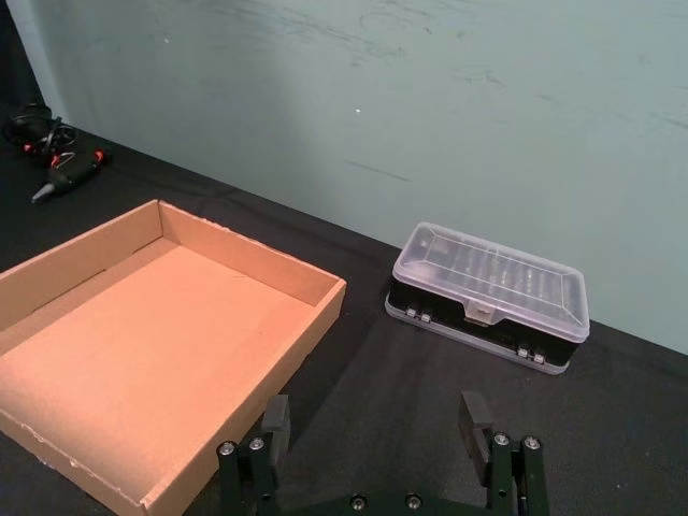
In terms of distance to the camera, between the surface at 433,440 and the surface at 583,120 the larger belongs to the surface at 583,120.
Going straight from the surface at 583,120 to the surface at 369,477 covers 518 mm.
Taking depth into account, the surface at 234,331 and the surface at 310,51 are 509 mm apart.
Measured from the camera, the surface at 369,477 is 254 mm away.
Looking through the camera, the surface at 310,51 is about 661 mm away.
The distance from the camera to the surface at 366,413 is 289 mm.
